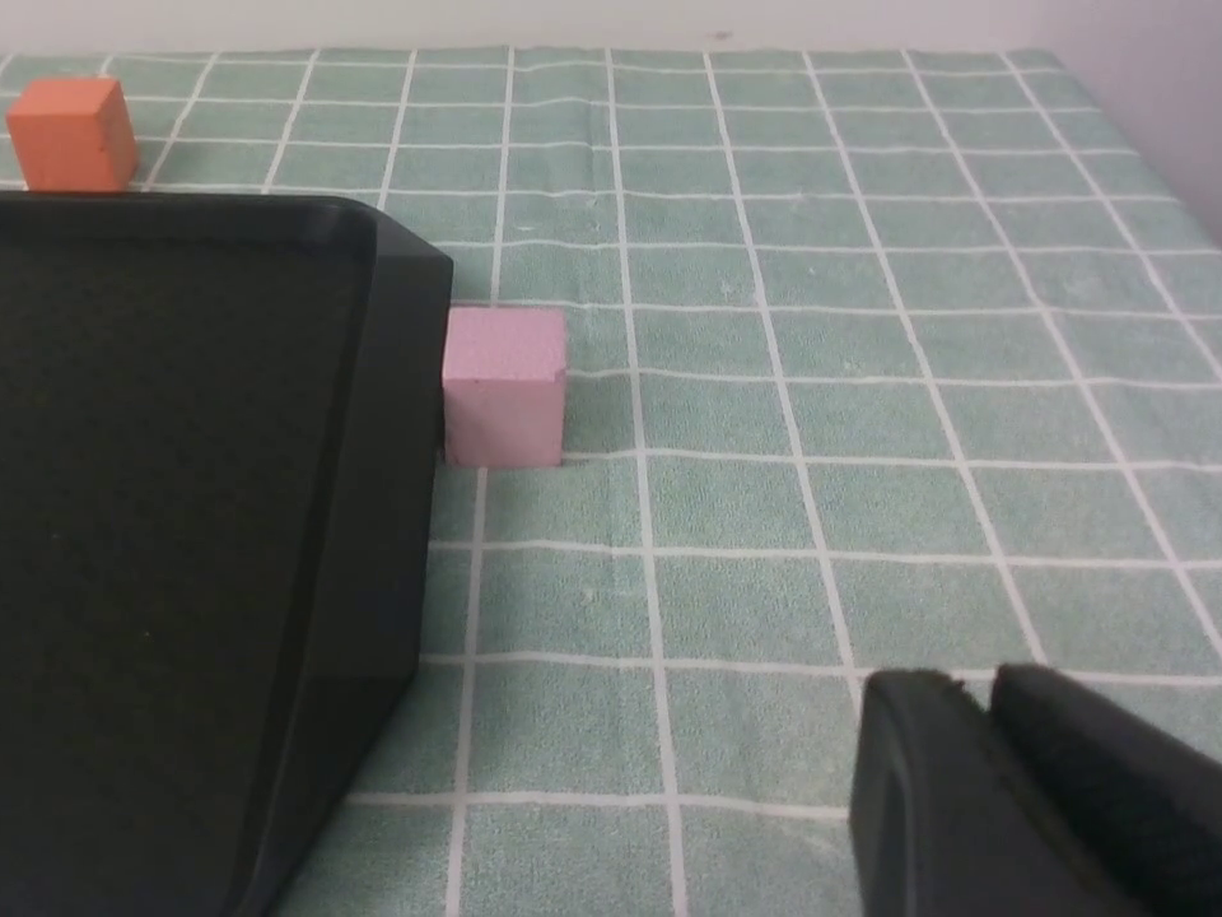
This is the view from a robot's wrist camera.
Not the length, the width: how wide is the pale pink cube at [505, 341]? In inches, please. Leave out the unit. 1.3
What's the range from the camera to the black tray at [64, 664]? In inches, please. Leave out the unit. 10.9
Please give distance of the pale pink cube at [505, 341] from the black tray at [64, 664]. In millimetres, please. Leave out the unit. 141
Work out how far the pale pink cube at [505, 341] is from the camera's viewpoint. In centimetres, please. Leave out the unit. 32.0
